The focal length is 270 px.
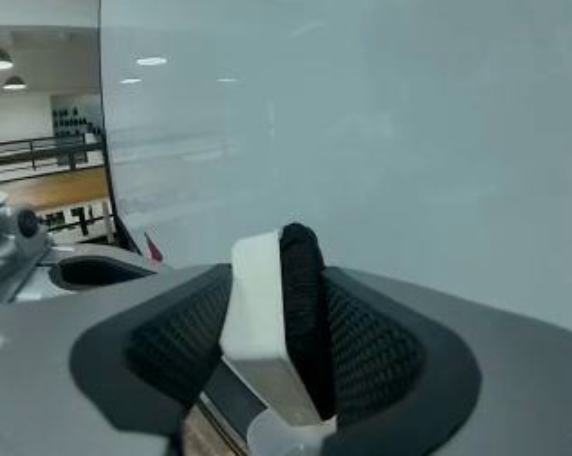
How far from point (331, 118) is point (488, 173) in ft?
0.29

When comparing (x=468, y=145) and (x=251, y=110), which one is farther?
(x=251, y=110)

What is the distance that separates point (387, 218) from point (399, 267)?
2.8cm

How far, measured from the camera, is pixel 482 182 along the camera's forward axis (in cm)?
10.1

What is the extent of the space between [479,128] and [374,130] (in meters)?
0.05

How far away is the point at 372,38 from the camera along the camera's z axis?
0.11 m

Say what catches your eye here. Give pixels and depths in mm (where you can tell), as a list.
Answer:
- eraser (278, 336): 107 mm
- box (284, 444)

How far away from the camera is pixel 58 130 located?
4.14 metres

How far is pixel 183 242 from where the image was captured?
412 mm

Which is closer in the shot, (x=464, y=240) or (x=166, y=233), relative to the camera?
(x=464, y=240)

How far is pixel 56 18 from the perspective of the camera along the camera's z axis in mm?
1480

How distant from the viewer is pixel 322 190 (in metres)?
0.17

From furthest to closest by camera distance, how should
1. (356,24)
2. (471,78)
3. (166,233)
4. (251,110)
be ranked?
1. (166,233)
2. (251,110)
3. (356,24)
4. (471,78)

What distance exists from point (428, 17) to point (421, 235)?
104 mm

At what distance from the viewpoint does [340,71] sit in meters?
0.13

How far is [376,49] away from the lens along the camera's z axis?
11.0cm

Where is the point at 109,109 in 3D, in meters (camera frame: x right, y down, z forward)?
(-0.566, -0.340, 0.707)

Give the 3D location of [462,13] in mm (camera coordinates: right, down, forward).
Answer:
(74, -80, 75)
